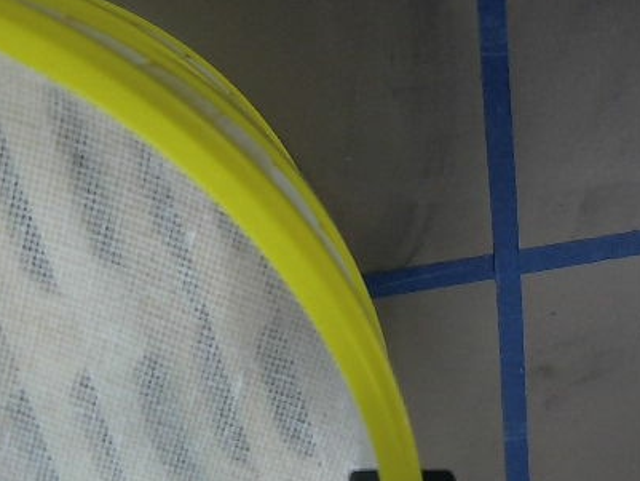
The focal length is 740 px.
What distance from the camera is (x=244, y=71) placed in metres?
0.244

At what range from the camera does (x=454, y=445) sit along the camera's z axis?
0.292 metres

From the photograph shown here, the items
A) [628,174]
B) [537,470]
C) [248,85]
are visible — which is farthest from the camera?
[537,470]

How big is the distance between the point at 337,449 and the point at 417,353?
0.402 feet

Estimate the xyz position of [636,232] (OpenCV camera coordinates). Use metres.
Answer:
(0.120, -0.003, 0.276)

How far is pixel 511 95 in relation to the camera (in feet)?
0.840

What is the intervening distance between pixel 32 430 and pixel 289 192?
94mm

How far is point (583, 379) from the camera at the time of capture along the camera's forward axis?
0.953 feet

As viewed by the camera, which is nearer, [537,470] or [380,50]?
[380,50]

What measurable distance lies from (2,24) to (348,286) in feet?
0.223

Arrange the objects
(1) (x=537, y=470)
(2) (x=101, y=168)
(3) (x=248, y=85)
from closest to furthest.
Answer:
1. (2) (x=101, y=168)
2. (3) (x=248, y=85)
3. (1) (x=537, y=470)

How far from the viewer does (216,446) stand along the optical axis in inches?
6.74

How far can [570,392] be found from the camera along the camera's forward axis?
0.291 meters

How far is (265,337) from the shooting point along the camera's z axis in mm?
160

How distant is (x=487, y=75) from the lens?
0.831 ft

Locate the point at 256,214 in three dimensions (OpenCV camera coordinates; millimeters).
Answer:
(-10, -4, 117)

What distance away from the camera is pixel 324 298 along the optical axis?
0.399 ft

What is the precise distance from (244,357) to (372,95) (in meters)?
0.121

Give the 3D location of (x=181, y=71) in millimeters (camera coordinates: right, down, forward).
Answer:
(-25, -31, 135)

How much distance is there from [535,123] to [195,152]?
175 millimetres

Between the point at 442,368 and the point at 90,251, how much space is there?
0.162m

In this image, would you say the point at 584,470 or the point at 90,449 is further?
the point at 584,470

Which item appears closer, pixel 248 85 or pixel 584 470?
pixel 248 85
